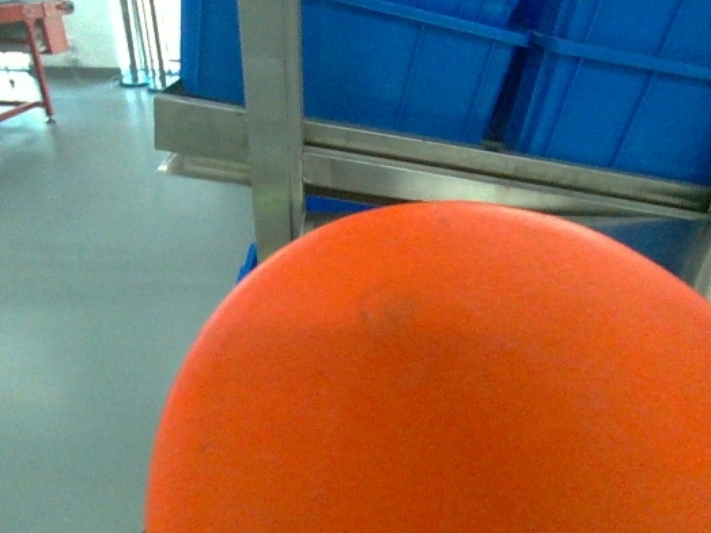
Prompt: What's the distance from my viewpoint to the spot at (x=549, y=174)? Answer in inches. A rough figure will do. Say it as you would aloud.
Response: thirty inches

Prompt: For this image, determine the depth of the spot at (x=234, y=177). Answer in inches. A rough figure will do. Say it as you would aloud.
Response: twenty-nine inches

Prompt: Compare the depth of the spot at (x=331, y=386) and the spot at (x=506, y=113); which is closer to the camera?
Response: the spot at (x=331, y=386)

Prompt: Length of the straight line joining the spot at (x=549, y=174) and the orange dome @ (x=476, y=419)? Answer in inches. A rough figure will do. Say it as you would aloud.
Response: thirty inches

